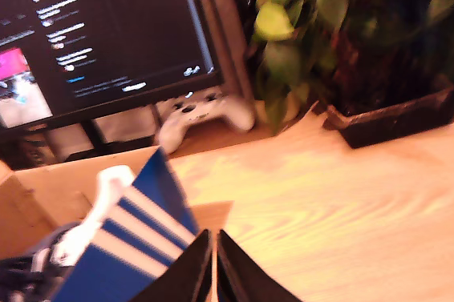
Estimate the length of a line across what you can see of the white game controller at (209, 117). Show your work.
Physical span ≈ 15.9 cm
Edges: (157, 133), (251, 105)
Span in the image = √((251 - 157)² + (133 - 105)²) = 98 px
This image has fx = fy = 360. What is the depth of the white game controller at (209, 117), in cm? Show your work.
Depth = focal length × physical span / span in the image = 360 × 15.9 / 98 = 58.4 cm
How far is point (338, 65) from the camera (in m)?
0.460
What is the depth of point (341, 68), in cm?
46.2
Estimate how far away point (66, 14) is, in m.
0.441
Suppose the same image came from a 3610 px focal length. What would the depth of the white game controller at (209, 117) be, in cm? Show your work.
Depth = focal length × physical span / span in the image = 3610 × 15.9 / 98 = 585.7 cm
